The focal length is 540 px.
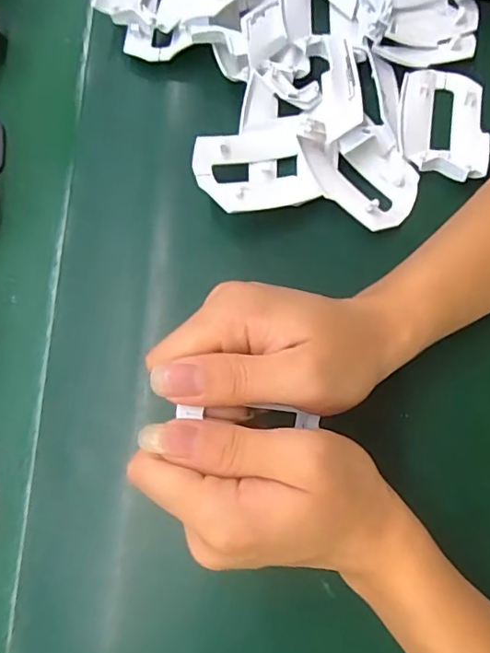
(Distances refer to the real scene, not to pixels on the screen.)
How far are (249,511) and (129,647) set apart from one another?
5.49 inches

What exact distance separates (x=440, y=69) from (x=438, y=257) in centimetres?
16.5

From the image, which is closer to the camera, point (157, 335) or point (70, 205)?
point (157, 335)

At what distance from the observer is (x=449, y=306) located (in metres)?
0.268

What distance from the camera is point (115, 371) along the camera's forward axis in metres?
0.331

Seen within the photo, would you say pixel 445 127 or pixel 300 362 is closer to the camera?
pixel 300 362

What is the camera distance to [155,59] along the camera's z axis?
1.242 feet

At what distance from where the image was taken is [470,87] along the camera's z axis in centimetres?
35.9

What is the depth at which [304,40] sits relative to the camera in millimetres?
362

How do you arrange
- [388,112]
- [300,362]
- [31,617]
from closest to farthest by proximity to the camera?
[300,362]
[31,617]
[388,112]

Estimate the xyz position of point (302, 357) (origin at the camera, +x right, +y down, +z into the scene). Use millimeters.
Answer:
(25, 14, 221)

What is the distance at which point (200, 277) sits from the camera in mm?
334

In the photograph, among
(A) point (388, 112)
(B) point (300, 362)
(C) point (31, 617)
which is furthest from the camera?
(A) point (388, 112)

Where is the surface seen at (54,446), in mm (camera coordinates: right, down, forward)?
(-109, 72, 317)

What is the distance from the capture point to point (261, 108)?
1.164ft

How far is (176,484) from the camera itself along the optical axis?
0.206 metres

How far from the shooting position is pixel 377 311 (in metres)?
0.256

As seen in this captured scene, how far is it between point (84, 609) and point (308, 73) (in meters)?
0.346

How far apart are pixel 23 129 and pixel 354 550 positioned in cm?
34.3

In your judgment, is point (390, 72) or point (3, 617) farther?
point (390, 72)

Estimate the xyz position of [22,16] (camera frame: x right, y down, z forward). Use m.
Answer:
(-0.153, -0.214, 0.420)

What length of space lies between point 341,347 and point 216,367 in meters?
0.053

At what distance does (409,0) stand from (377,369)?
11.12 inches
